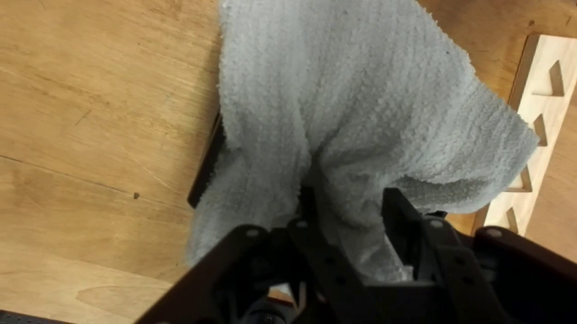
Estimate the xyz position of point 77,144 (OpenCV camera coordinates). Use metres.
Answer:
(-0.173, -0.016, 0.269)

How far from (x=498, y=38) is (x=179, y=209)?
326 millimetres

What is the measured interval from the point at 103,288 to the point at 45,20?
0.23m

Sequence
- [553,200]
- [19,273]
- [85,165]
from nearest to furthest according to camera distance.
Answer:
[85,165] < [19,273] < [553,200]

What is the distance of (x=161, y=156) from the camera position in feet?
0.93

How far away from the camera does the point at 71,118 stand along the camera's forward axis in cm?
26.3

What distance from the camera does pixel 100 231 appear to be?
0.29 metres

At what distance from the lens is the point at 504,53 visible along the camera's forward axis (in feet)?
0.99

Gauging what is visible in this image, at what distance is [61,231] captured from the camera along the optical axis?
0.29 m

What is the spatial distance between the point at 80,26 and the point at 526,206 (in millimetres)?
439

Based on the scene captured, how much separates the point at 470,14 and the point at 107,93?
30.9 cm

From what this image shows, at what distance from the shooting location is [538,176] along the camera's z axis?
33.6 centimetres

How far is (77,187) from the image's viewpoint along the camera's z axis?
0.28 meters

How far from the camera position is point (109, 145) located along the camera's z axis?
0.27 metres

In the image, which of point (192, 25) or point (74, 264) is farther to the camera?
point (74, 264)

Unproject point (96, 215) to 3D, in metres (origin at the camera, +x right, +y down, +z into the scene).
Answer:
(-0.170, 0.046, 0.291)

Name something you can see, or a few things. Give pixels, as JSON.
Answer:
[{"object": "towel", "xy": [361, 103]}]

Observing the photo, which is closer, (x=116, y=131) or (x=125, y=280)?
(x=116, y=131)
